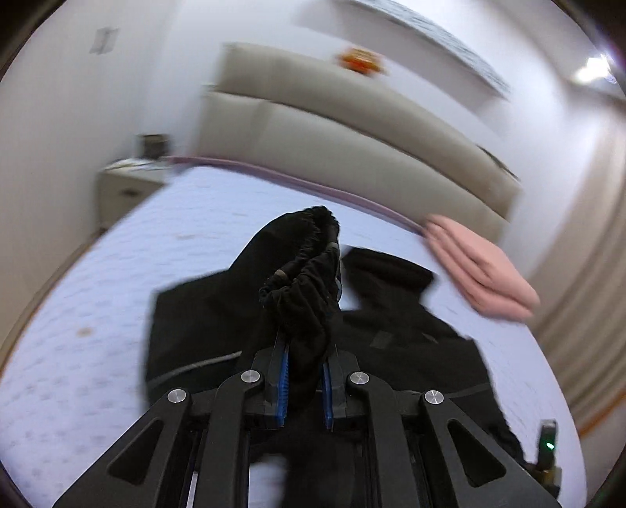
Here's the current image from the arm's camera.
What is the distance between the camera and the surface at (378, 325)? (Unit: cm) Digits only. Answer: 43.3
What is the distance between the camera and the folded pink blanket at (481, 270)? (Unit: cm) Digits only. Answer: 71.1
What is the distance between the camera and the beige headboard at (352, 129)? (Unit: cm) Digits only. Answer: 91.5
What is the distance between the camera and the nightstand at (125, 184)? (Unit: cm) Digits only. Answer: 83.0
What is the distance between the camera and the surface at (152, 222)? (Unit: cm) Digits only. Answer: 48.0
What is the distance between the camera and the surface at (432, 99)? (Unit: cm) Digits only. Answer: 94.0
